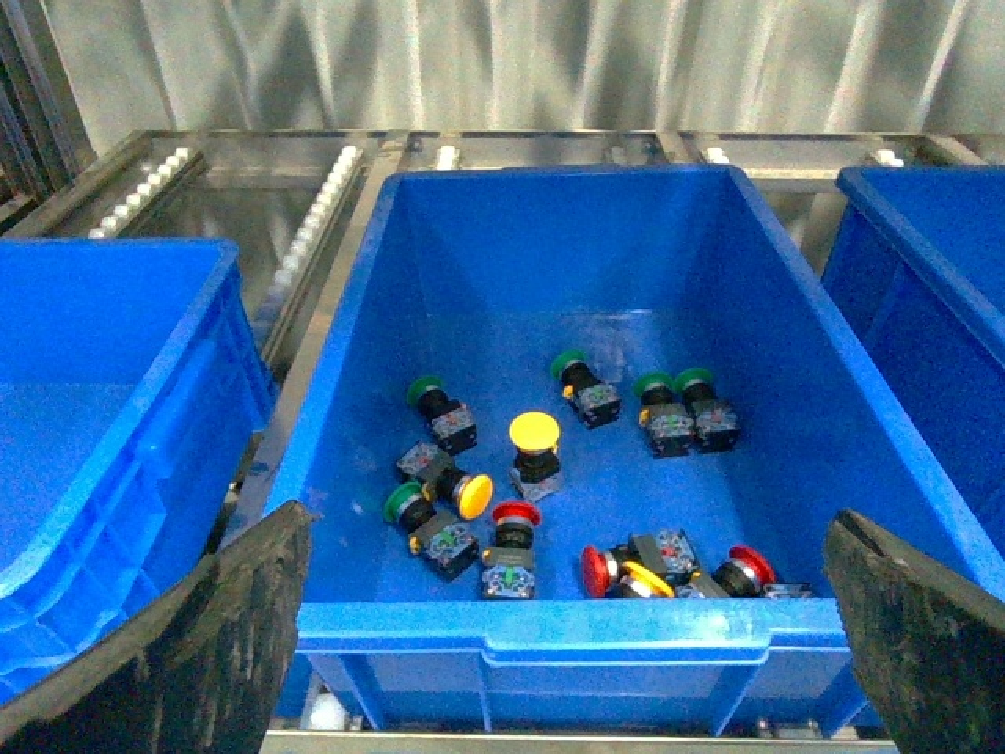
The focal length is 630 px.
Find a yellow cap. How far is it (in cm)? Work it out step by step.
Pixel: (536, 431)
Edges: (509, 431), (559, 431)
Apparent size = 559 - 509 = 50 px
True size ≈ 4.2 cm
Distance = focal length * true size / apparent size = 630 * 4.2 / 50 = 52.9 cm
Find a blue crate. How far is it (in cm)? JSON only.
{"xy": [650, 267], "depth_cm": 73.2}
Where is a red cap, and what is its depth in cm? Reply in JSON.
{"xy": [745, 553], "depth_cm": 45.5}
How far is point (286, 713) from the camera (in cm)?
39.6
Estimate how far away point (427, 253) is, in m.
0.72
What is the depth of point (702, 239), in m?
0.70
